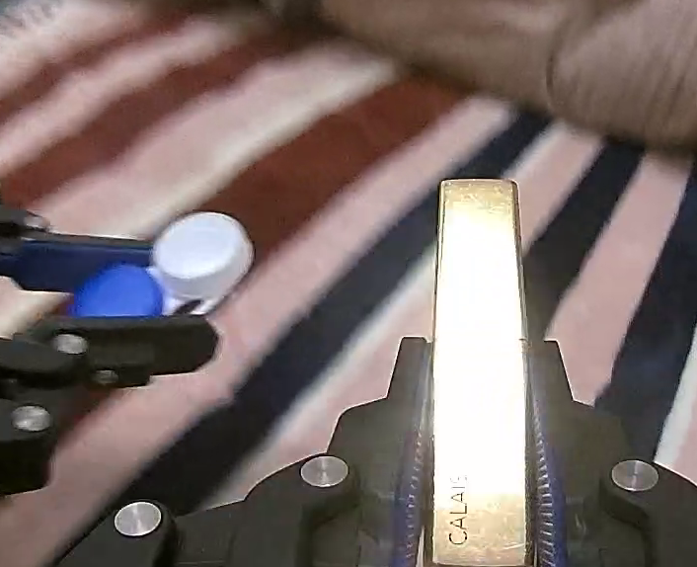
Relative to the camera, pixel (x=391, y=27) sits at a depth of 460 millimeters.
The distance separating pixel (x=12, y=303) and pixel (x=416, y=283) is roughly 219 millimeters.
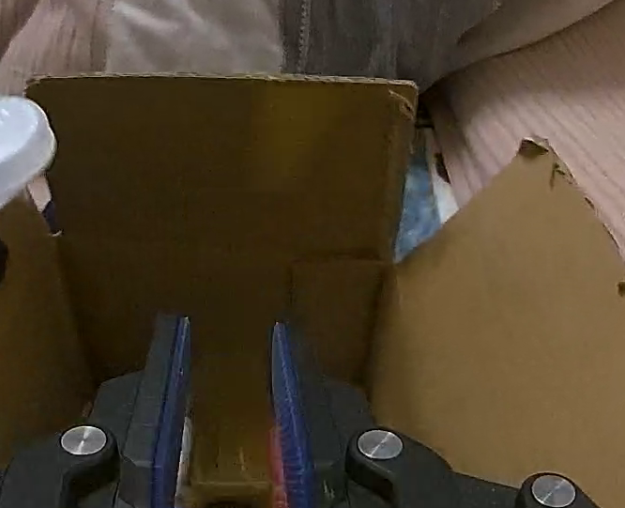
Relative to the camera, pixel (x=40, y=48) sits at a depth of 408 millimeters.
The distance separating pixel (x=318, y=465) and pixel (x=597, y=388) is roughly 69 millimeters.
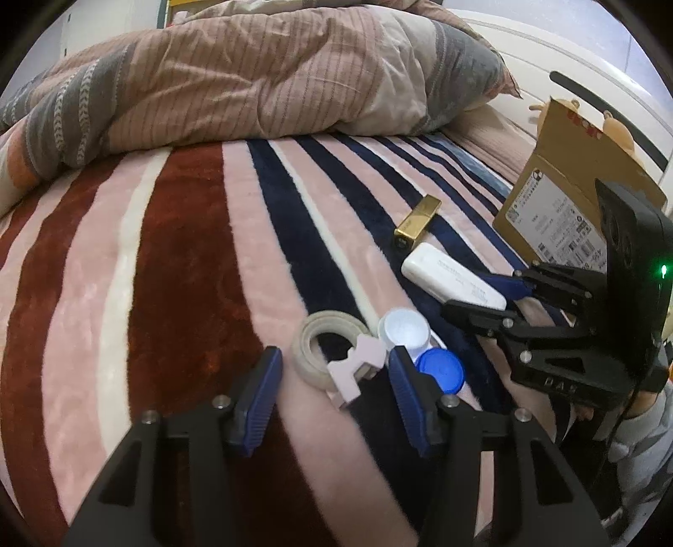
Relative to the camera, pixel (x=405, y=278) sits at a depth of 183 millimeters.
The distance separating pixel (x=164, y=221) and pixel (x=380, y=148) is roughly 318 millimeters.
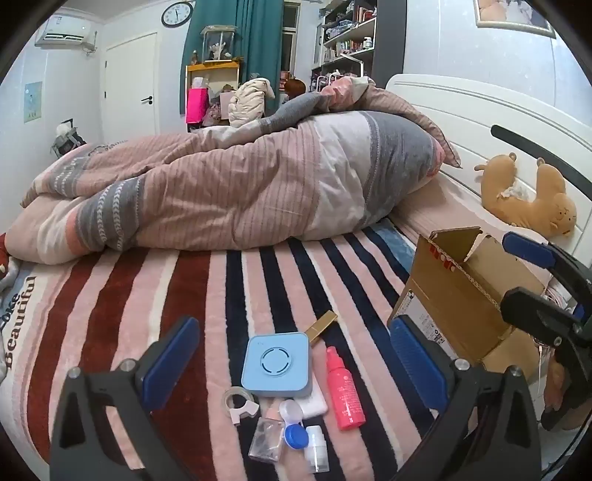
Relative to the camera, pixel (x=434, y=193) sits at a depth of 611 millimeters.
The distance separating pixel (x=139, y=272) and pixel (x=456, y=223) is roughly 773 millimeters.
